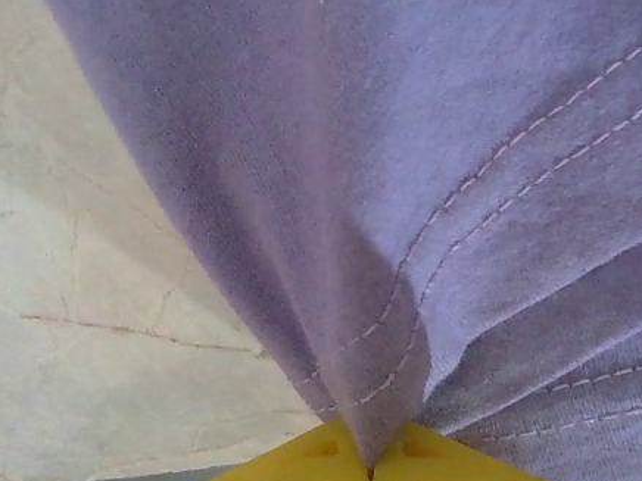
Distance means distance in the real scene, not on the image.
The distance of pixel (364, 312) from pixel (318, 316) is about 8 mm.
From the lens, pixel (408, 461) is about 75 mm away.
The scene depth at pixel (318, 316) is 88 mm.
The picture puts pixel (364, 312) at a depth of 84 mm.
